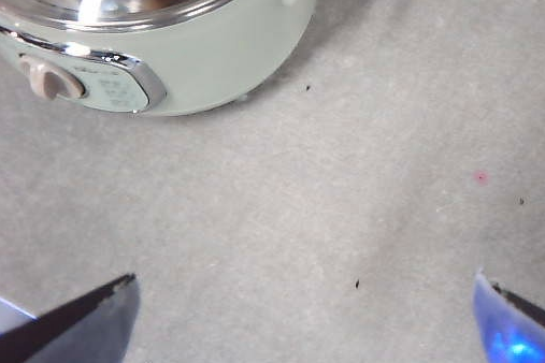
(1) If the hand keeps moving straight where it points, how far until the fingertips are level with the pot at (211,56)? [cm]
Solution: Still 20.7 cm.
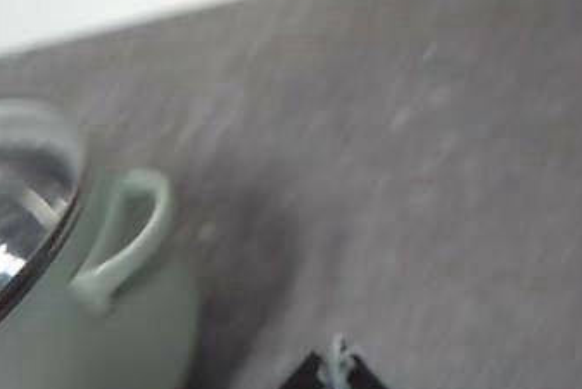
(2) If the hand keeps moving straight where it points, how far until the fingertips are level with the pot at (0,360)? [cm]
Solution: Still 16.5 cm.
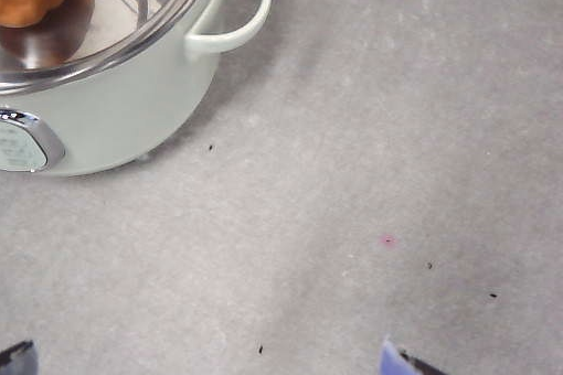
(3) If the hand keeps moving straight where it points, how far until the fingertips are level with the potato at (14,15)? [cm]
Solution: Still 25.5 cm.
